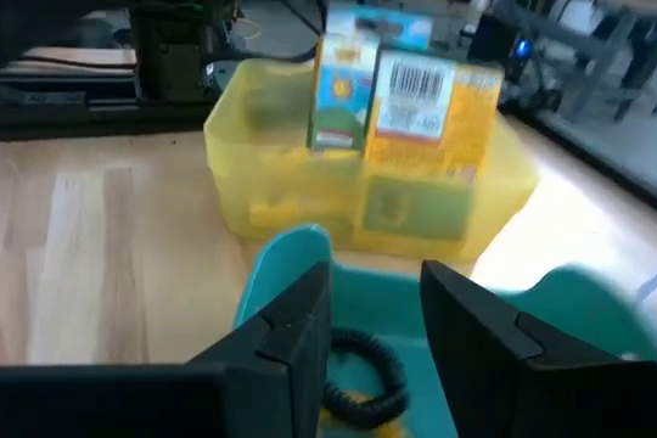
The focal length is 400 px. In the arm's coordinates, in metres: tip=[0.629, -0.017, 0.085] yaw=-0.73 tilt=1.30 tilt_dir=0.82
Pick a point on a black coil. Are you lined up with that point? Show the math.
Black coil: at (366, 414)
Where the gripper would land if lowered vertically: (356, 405)
Gap right in the image ≈ 0.003 m
Gap up in the image ≈ -0.002 m
Image right, in the arm's axes = (cos(yaw), sin(yaw)) = (cos(-0.73), sin(-0.73)) = (0.745, -0.667)
Image up, in the arm's axes = (-sin(yaw), cos(yaw)) = (0.667, 0.745)
Move = gap right · image right + gap up · image up = 0.003 · (0.745, -0.667) + (-0.002) · (0.667, 0.745) = (0.001, -0.003) m
New position = tip + move = (0.629, -0.017) + (0.001, -0.003) = (0.630, -0.020) m
Distance to move = √(0.001² + (-0.003)²) = 0.003 m
Lined up (within 0.02 m)? 0.003 < 0.02, so yes
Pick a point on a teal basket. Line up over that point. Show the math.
Teal basket: at (375, 298)
Where the gripper would land if lowered vertically: (356, 405)
Gap right in the image ≈ 0.008 m
Gap up in the image ≈ 0.049 m
Image right, in the arm's axes = (cos(yaw), sin(yaw)) = (cos(-0.73), sin(-0.73)) = (0.745, -0.667)
Image up, in the arm's axes = (-sin(yaw), cos(yaw)) = (0.667, 0.745)
Move = gap right · image right + gap up · image up = 0.008 · (0.745, -0.667) + 0.049 · (0.667, 0.745) = (0.039, 0.031) m
New position = tip + move = (0.629, -0.017) + (0.039, 0.031) = (0.668, 0.014) m
Distance to move = √(0.039² + 0.031²) = 0.050 m
Already lined up (within 0.02 m)? 0.050 ≥ 0.02, so no
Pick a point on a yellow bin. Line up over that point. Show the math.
Yellow bin: at (396, 212)
Where the gripper would land if lowered vertically: (356, 405)
Gap right in the image ≈ 0.023 m
Gap up in the image ≈ 0.109 m
Image right, in the arm's axes = (cos(yaw), sin(yaw)) = (cos(-0.73), sin(-0.73)) = (0.745, -0.667)
Image up, in the arm's axes = (-sin(yaw), cos(yaw)) = (0.667, 0.745)
Move = gap right · image right + gap up · image up = 0.023 · (0.745, -0.667) + 0.109 · (0.667, 0.745) = (0.090, 0.066) m
New position = tip + move = (0.629, -0.017) + (0.090, 0.066) = (0.719, 0.049) m
Distance to move = √(0.090² + 0.066²) = 0.112 m
Already lined up (within 0.02 m)? 0.112 ≥ 0.02, so no
